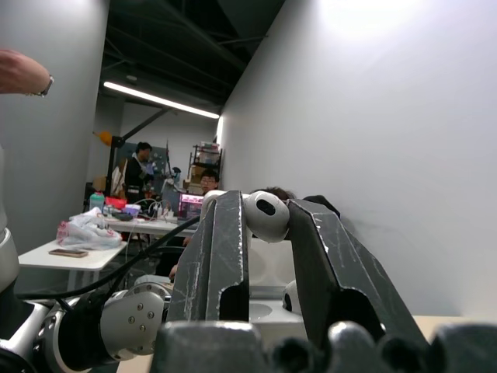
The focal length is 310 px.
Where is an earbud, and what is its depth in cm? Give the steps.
Pixel: (267, 217)
Endpoints: (266, 192), (266, 241)
Size in pixels = 241 - 192 = 49 px
Real size: about 1.6 cm
Distance = focal length * real size / size in pixels = 310 * 1.6 / 49 = 10.1 cm
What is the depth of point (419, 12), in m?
1.056
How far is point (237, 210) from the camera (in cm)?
8.0
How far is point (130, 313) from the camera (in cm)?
24.3
